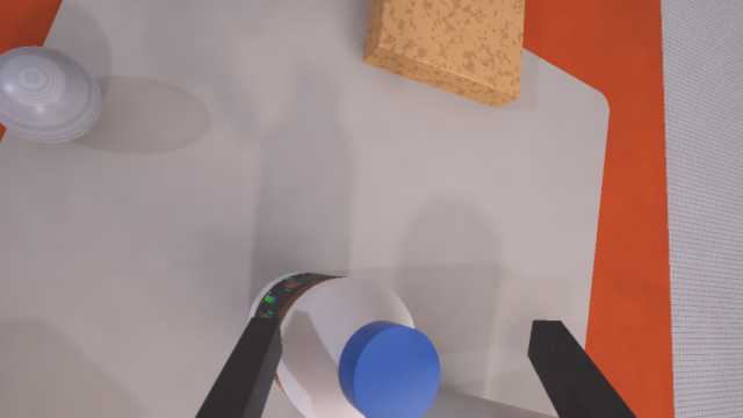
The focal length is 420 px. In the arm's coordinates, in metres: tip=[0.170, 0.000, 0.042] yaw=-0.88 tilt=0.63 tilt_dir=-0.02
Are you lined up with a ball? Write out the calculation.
Ball: pixel (47, 94)
Going straight down, the gripper lands at: (401, 335)
Offset right in the image ≈ -0.121 m
Offset up in the image ≈ 0.089 m
Image right, in the arm's axes = (cos(yaw), sin(yaw)) = (cos(-0.88), sin(-0.88)) = (0.637, -0.771)
Image up, in the arm's axes = (-sin(yaw), cos(yaw)) = (0.771, 0.637)
Move = offset right * image right + offset up * image up = -0.121 * (0.637, -0.771) + 0.089 * (0.771, 0.637) = (-0.008, 0.150) m
Goal = tip + move = (0.170, 0.000) + (-0.008, 0.150) = (0.162, 0.150) m
Length of the move = sqrt((-0.008)^2 + 0.150^2) = 0.150 m
Lined up (within 0.02 m)? 0.150 >= 0.02, so no
